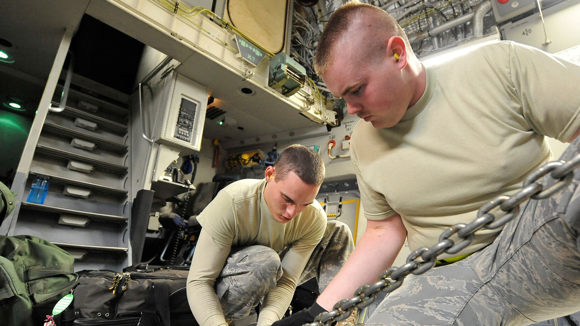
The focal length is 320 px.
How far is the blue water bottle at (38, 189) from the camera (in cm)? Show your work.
Endpoints: (42, 177), (34, 203)
True size ≈ 27.0 cm
Size in the image = √((42 - 34)² + (203 - 177)²) = 27 px
Distance = focal length · true size / size in the image = 320 · 27.0 / 27 = 320.0 cm
